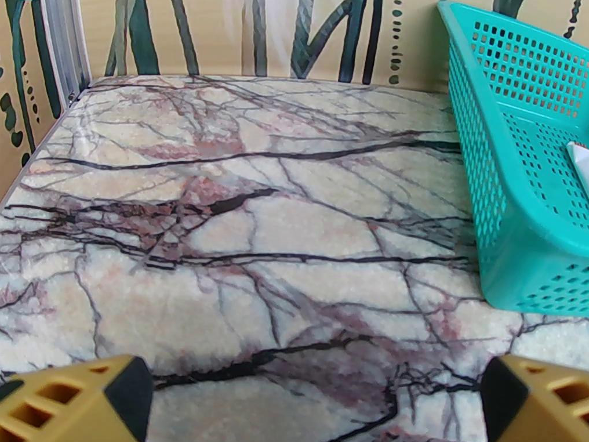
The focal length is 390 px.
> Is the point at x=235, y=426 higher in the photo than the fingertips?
no
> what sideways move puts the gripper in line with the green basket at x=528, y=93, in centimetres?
26.2cm to the right
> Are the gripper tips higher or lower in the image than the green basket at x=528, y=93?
lower
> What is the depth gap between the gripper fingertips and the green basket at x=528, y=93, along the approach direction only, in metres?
0.324m
